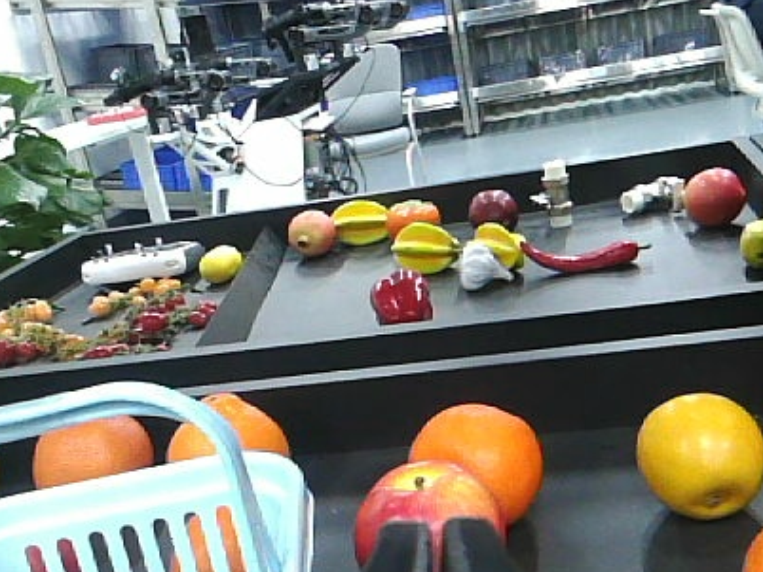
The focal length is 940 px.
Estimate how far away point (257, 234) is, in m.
1.627
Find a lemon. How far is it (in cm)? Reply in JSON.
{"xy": [701, 445], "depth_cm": 60.4}
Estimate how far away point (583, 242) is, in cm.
133.9
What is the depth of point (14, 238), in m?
2.437
